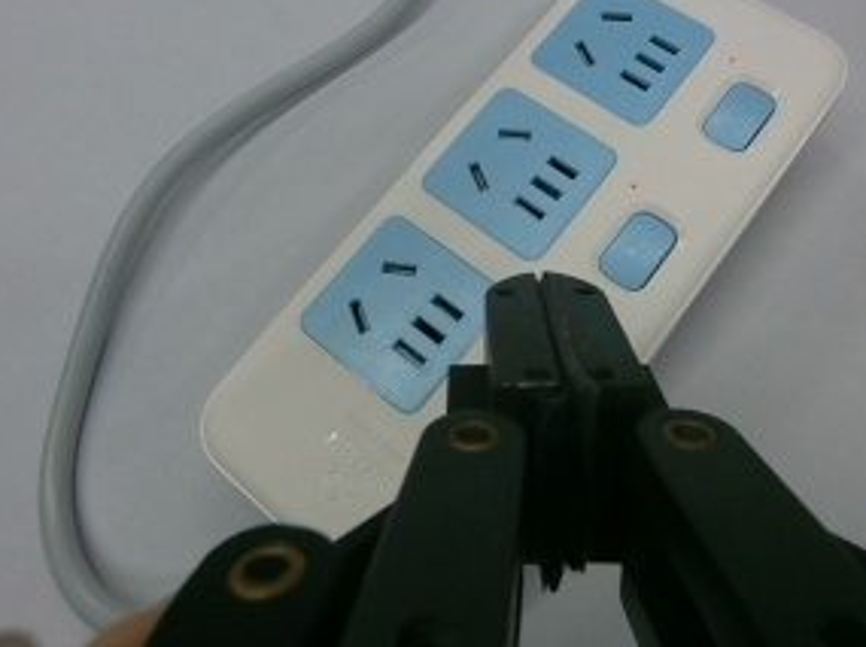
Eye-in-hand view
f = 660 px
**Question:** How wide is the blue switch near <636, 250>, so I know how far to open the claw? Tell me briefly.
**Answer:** About 0.4 inches across.

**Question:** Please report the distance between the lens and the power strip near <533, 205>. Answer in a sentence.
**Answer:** It's roughly 5.9 inches from the lens.

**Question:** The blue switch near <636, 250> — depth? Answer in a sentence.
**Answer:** It's about 5.7 inches away.

